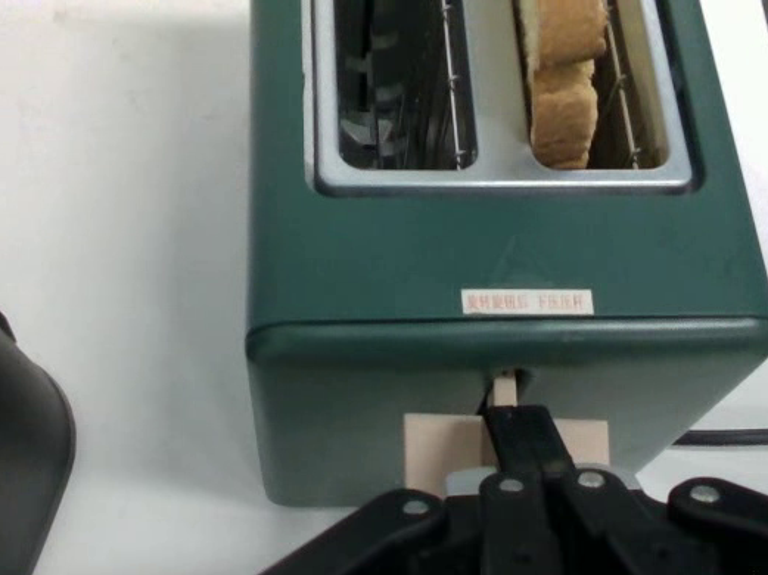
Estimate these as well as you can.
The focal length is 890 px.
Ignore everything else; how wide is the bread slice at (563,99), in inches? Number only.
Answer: 0.6
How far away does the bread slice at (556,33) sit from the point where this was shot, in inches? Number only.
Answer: 7.8
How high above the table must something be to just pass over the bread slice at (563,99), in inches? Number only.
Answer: 6.9
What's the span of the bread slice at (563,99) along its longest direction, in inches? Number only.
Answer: 1.0
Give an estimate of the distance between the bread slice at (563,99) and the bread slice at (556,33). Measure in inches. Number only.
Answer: 0.6
